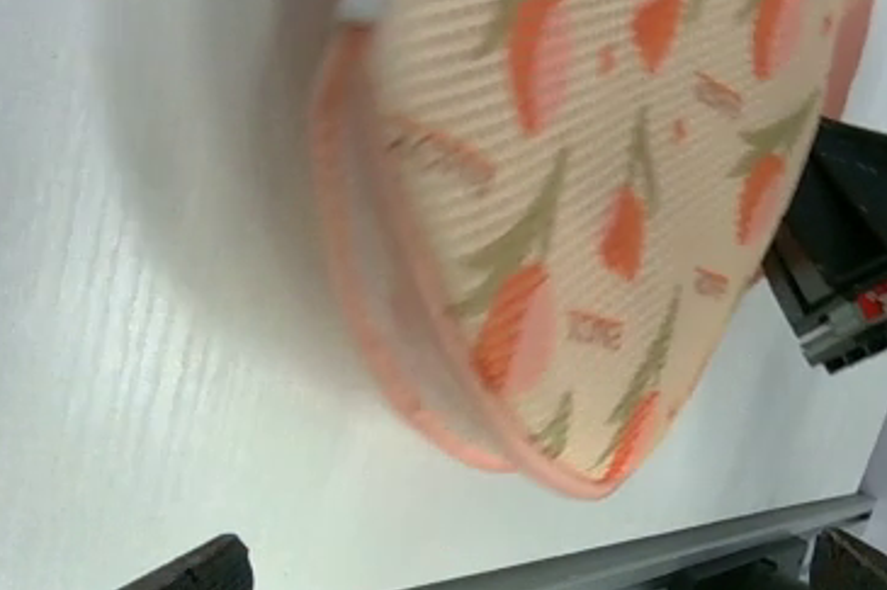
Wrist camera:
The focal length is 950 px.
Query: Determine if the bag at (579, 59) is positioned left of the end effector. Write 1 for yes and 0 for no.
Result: 0
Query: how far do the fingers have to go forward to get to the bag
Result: 9.8cm
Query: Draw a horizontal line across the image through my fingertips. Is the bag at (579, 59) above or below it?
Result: above
